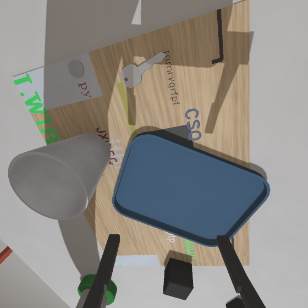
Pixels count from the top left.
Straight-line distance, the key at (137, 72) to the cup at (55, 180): 6.4 in.
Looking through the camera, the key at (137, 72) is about 7.0 in away.
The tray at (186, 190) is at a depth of 9.3 in.
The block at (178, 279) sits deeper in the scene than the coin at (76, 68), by 3.7 in.
